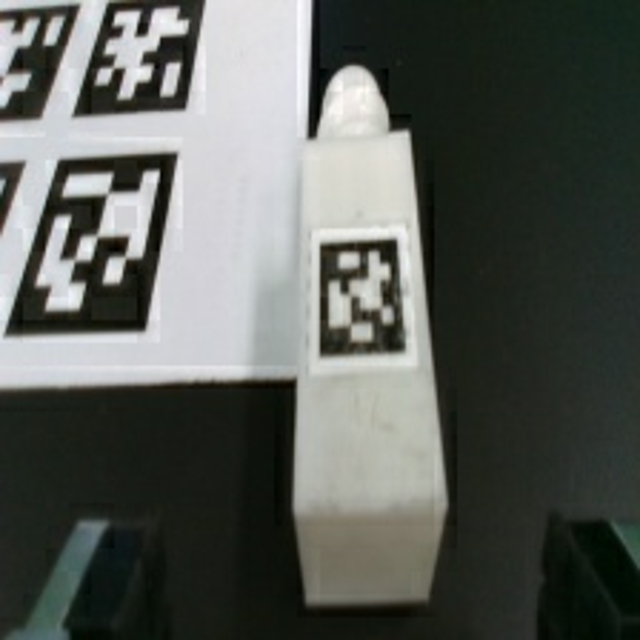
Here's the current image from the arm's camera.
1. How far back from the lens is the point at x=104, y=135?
Close to 18.1 cm.
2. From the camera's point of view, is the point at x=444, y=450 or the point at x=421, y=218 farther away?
The more distant is the point at x=421, y=218.
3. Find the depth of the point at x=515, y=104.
17.5 cm, roughly.
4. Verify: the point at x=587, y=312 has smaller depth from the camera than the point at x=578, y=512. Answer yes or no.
No.
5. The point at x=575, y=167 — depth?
About 16.1 cm from the camera.
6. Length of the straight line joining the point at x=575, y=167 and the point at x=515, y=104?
Somewhere around 2.6 cm.
